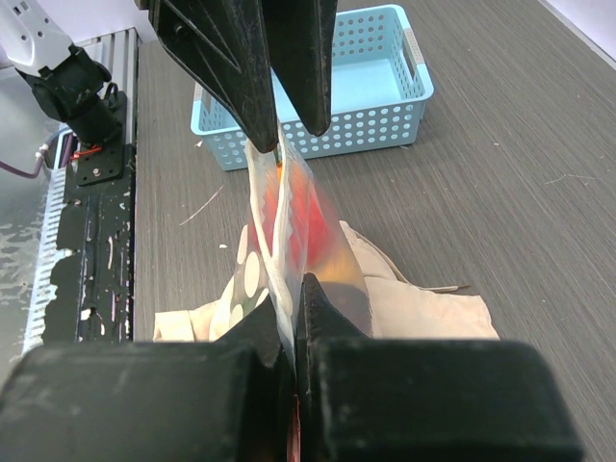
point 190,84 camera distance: 64.7 cm
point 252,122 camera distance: 17.6 cm
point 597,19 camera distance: 56.7 cm
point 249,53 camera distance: 15.6 cm
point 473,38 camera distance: 60.6 cm
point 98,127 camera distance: 56.1 cm
